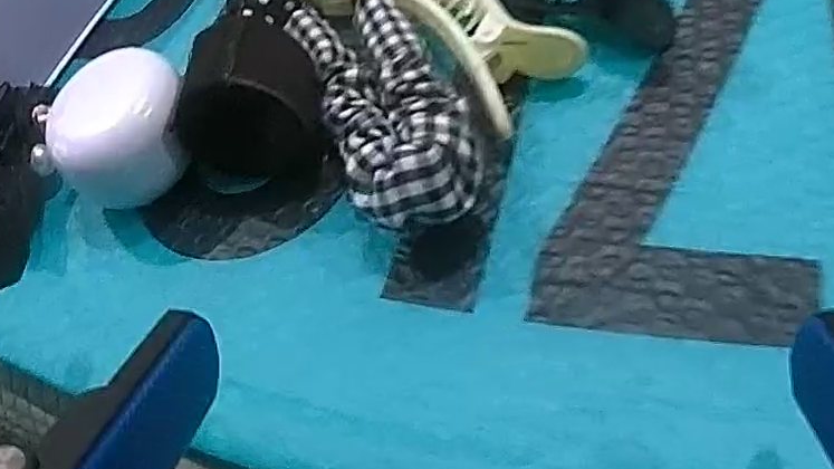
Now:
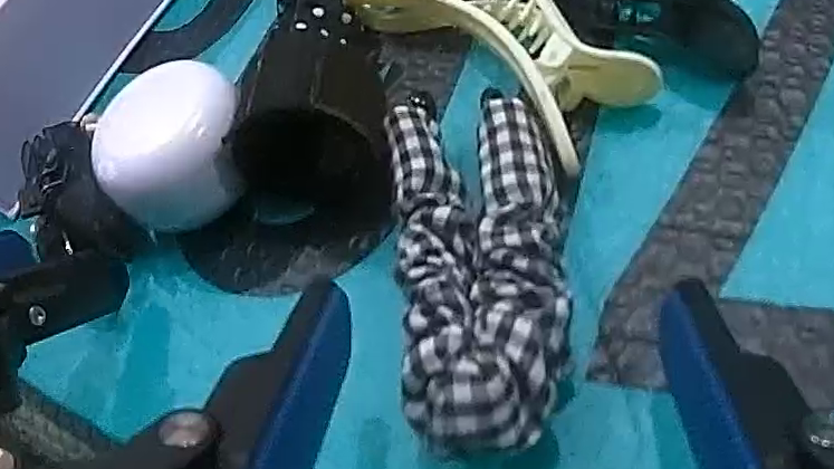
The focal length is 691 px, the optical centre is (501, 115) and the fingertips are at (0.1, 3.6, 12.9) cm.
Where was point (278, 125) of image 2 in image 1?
[222, 105]
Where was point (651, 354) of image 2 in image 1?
[584, 297]
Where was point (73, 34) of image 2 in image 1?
[27, 24]
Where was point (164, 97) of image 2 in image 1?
[110, 82]
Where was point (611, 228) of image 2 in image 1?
[542, 187]
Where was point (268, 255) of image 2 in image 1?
[225, 222]
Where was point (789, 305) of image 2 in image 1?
[708, 252]
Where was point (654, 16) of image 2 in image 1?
out of view
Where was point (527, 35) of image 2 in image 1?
[463, 15]
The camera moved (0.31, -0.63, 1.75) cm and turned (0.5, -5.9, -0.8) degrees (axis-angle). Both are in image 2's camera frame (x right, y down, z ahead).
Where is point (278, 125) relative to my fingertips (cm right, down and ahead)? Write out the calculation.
In image 1: (222, 105)
Lens distortion: too large to triangulate
Depth ≈ 17.6 cm
Right of the camera ≈ -5.9 cm
Down from the camera ≈ 0.3 cm
Offset = (right, down, depth) - fingertips = (-5.9, 0.3, 17.6) - (0.1, 3.6, 12.9) = (-6.0, -3.3, 4.7) cm
If I closed now, would that point be between the fingertips? no
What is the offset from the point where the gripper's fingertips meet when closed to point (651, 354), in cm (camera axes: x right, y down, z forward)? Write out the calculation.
In image 1: (584, 297)
Lens distortion: too large to triangulate
Depth ≈ 14.6 cm
Right of the camera ≈ 3.4 cm
Down from the camera ≈ 5.4 cm
Offset = (right, down, depth) - fingertips = (3.4, 5.4, 14.6) - (0.1, 3.6, 12.9) = (3.3, 1.8, 1.7) cm
If I closed now, would that point be between the fingertips? no
